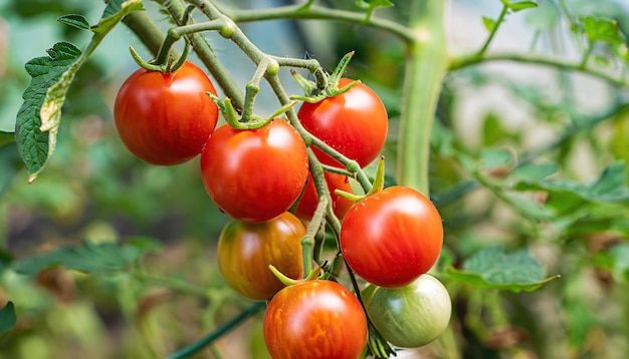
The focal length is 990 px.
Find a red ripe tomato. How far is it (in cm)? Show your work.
Location: (254, 169)
Endpoints: (203, 182), (306, 158)
Apparent span = sqrt((306 - 203)^2 + (182 - 158)^2) = 106 px
True span: about 3.5 cm
Depth = focal length * true span / apparent span = 990 * 3.5 / 106 = 32.7 cm
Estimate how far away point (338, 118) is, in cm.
35.5
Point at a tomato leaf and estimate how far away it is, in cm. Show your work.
Location: (83, 258)
Endpoints: (11, 266), (149, 248)
Apparent span = sqrt((149 - 11)^2 + (266 - 248)^2) = 139 px
True span: about 6.8 cm
Depth = focal length * true span / apparent span = 990 * 6.8 / 139 = 48.4 cm
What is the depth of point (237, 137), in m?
0.33
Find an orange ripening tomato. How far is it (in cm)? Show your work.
Location: (260, 254)
Endpoints: (223, 277), (304, 229)
Apparent span = sqrt((304 - 223)^2 + (277 - 229)^2) = 94 px
True span: about 3.5 cm
Depth = focal length * true span / apparent span = 990 * 3.5 / 94 = 36.9 cm
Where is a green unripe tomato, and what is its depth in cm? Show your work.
Location: (410, 312)
Endpoints: (369, 317), (451, 306)
Apparent span = sqrt((451 - 369)^2 + (317 - 306)^2) = 83 px
True span: about 2.9 cm
Depth = focal length * true span / apparent span = 990 * 2.9 / 83 = 34.6 cm
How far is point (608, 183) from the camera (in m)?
0.51
